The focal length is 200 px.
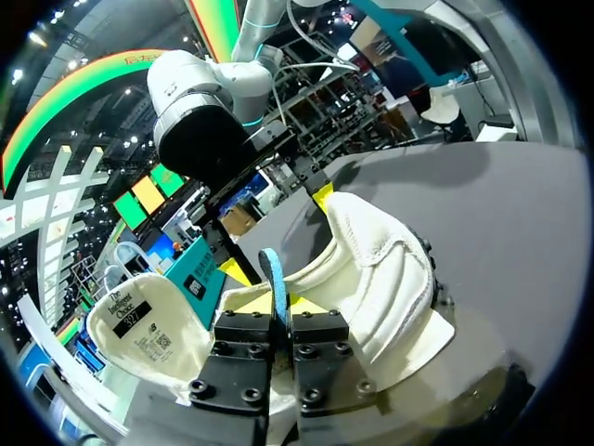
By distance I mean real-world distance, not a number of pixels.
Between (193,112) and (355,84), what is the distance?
270.8 cm

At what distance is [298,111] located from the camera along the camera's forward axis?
2.118m

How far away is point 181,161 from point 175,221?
6967 millimetres

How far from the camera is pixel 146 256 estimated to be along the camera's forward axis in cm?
502.1

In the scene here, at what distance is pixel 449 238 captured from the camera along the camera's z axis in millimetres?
149

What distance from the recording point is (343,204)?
10.1cm

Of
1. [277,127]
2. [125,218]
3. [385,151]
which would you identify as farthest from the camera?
[125,218]

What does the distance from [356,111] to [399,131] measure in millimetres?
696

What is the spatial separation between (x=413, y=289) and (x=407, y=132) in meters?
3.320

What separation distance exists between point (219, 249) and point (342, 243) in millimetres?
111

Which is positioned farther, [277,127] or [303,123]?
[303,123]

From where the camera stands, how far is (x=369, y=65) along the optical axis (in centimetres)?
334.8

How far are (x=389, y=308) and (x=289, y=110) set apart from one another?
2.421 meters

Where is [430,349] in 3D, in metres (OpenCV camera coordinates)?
(0.092, 0.084, 0.084)

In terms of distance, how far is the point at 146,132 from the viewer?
4.600 metres

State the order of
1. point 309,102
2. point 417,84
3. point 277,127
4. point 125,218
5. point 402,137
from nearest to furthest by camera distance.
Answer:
1. point 277,127
2. point 309,102
3. point 402,137
4. point 417,84
5. point 125,218

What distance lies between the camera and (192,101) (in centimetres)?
11.1

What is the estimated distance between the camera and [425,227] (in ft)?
0.619

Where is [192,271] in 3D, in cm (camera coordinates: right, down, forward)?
(-24.1, 12.2, 43.4)

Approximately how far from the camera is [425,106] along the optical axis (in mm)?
2334

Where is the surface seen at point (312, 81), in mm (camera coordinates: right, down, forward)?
(279, -1774, 2005)

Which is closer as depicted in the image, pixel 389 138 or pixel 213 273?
pixel 213 273

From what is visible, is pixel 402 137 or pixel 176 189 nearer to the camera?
pixel 402 137
